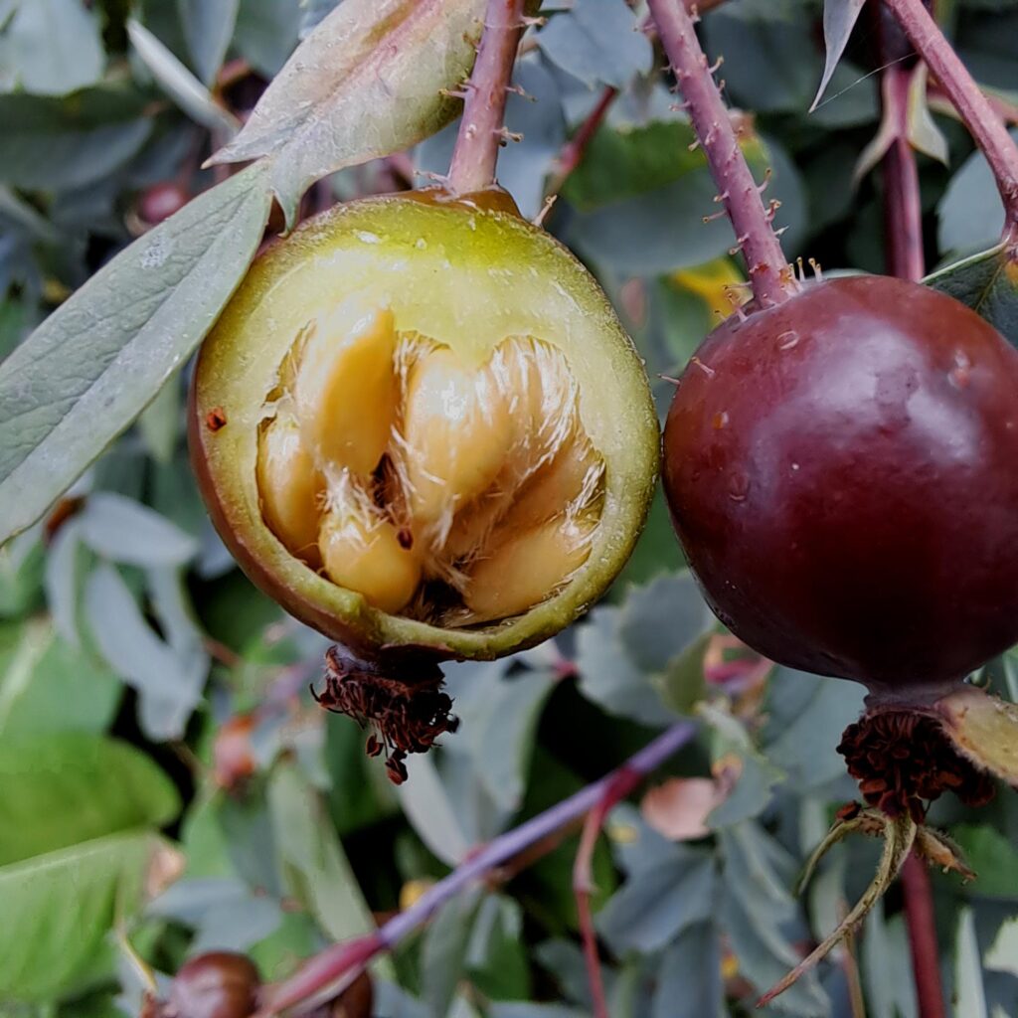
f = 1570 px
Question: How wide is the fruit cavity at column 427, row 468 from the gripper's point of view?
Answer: 0.5 inches.

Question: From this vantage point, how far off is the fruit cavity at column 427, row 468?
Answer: 2.2 inches.

